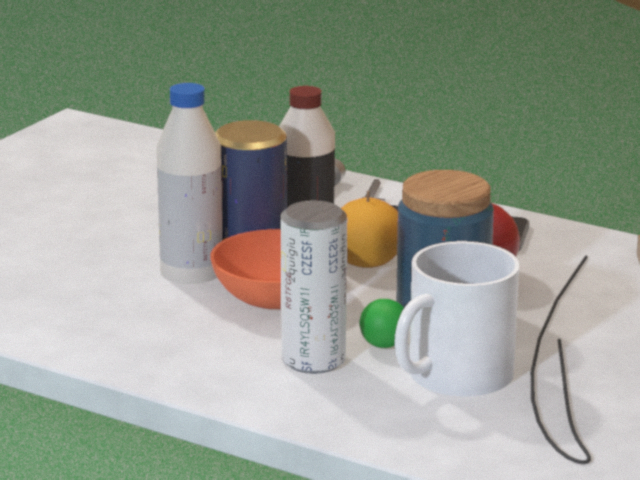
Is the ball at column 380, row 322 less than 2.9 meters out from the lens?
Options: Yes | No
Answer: Yes
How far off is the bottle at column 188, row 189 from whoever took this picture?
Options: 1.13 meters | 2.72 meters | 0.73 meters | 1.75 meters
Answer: 1.75 meters
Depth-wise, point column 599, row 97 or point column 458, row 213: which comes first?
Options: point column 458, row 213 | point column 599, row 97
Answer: point column 458, row 213
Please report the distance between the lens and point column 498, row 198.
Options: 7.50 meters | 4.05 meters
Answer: 4.05 meters
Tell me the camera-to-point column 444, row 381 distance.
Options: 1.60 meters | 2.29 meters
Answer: 1.60 meters
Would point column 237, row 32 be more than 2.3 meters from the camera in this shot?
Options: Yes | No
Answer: Yes
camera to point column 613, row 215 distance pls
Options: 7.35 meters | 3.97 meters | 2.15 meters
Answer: 3.97 meters
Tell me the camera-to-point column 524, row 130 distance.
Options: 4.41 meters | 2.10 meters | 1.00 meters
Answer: 4.41 meters
